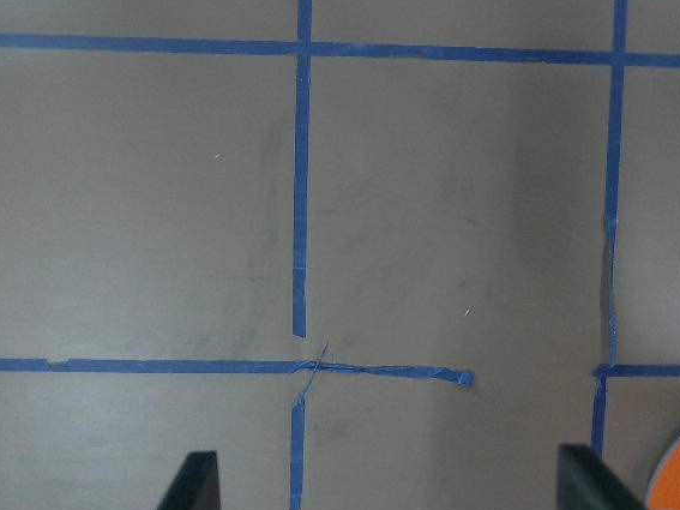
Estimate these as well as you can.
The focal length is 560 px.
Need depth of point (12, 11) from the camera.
0.399 m
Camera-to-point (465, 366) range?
0.430 m
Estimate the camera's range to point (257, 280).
0.420 m
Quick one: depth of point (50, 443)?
0.424 m
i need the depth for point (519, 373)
0.432 m
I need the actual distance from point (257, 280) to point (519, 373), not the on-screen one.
0.216 m
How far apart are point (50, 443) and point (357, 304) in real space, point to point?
0.258 m
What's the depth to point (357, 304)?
0.424 m
